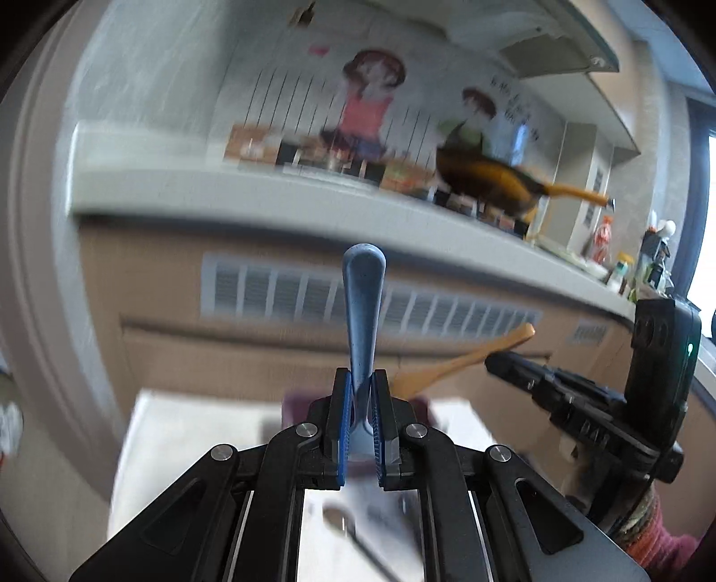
Do you have the grey countertop in sight? Write 1 for yes and 0 for no.
1

Is a dark pan in the frame? Write 1 for yes and 0 for no.
1

What depth would a depth sensor at the camera report for the spot at pixel column 411, row 330, in m? No need to be exact.
Measured from the camera, the spot at pixel column 411, row 330 is 0.40 metres away.

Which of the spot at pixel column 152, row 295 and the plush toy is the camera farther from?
I can't spot any plush toy.

Is a slatted vent panel visible? Write 1 for yes and 0 for no.
1

How far is the spot at pixel column 463, row 294 located from the spot at pixel column 342, row 394, in m? No need to be exact.
Measured in 3D, the distance from the spot at pixel column 463, row 294 to the spot at pixel column 342, row 394 is 0.33 metres.

